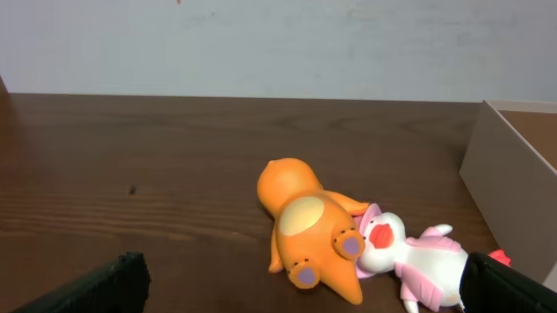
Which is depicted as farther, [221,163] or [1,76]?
[1,76]

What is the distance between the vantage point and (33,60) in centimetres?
61.1

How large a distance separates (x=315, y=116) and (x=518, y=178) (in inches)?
12.63

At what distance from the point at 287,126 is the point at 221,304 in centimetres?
30.4

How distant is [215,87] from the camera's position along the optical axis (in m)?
0.615

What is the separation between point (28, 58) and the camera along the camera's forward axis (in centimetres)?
61.1

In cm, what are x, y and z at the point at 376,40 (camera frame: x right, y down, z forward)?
(16.6, -19.6, 54.5)

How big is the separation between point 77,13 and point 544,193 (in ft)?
2.222

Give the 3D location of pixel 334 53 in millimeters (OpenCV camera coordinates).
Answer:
(96, -177, 563)

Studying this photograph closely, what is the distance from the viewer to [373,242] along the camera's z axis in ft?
0.858

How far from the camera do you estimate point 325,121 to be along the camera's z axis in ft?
1.749

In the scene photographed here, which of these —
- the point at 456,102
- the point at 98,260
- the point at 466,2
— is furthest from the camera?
the point at 456,102

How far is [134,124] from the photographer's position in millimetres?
532

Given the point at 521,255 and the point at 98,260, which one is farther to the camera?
the point at 98,260

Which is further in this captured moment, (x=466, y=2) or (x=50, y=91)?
(x=50, y=91)

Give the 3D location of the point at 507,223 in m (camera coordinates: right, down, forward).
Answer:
(0.214, 0.063, 0.294)

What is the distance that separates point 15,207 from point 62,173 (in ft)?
0.209

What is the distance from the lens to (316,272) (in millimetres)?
243

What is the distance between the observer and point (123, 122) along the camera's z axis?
539 millimetres

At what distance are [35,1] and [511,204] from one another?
72.4 cm

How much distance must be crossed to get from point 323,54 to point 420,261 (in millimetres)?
408

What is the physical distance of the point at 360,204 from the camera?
0.962 ft

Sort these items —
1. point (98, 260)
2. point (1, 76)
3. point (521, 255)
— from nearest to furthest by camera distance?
point (521, 255) < point (98, 260) < point (1, 76)
